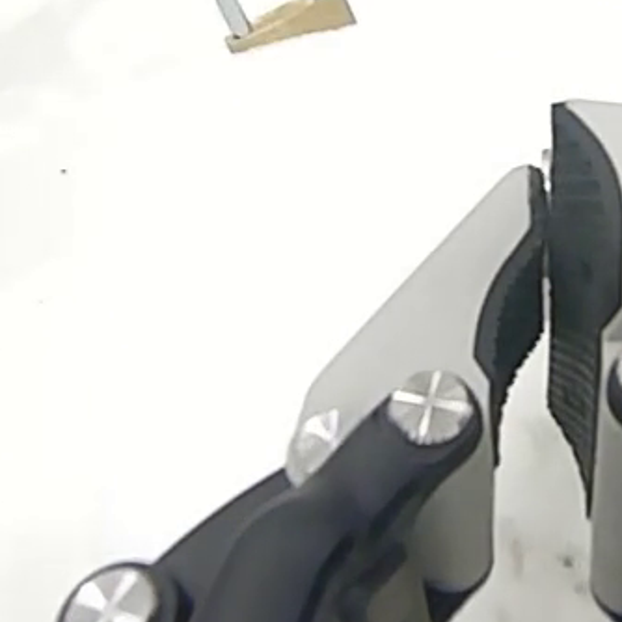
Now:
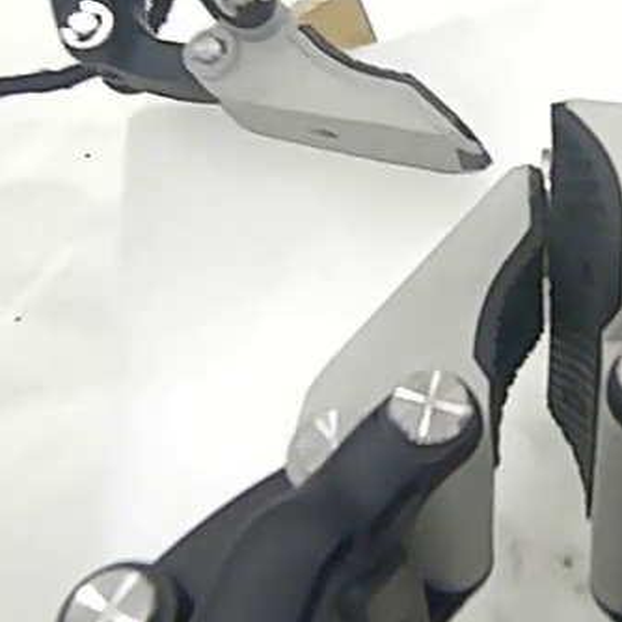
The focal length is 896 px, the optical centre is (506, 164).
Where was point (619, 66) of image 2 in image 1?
out of view
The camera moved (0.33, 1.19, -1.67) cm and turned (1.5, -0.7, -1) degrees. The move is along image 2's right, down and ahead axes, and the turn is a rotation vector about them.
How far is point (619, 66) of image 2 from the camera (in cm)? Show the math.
In image 1: out of view, so can't triangulate
Depth ≈ 30.5 cm
